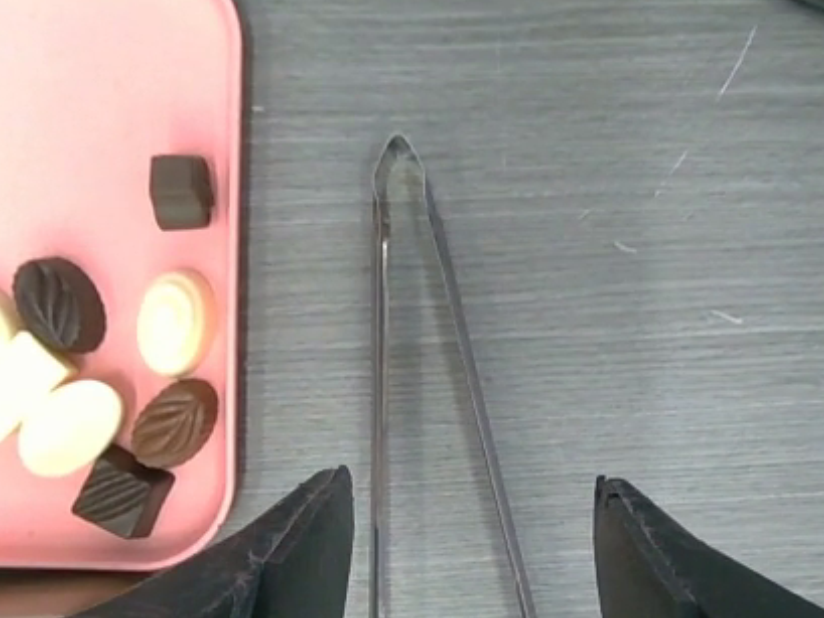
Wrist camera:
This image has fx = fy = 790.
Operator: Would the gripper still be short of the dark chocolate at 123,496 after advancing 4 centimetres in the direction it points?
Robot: Yes.
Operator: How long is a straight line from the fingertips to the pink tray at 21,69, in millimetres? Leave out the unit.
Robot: 245
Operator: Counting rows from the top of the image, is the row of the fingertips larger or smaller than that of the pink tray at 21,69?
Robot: Larger.
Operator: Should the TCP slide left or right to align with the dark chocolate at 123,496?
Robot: left
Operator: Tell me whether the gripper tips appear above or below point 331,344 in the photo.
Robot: Below.
